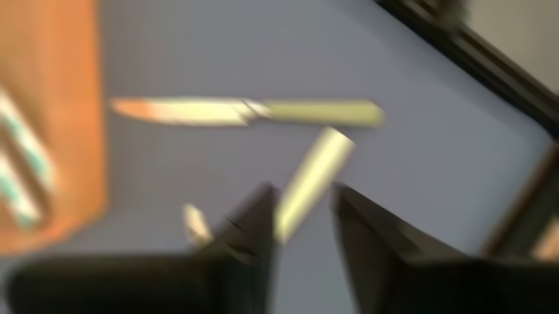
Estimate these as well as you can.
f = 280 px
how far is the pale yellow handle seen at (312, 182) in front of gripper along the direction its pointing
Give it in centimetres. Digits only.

10.9

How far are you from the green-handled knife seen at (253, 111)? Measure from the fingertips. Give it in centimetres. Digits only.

14.1

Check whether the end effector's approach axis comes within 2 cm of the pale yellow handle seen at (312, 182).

No

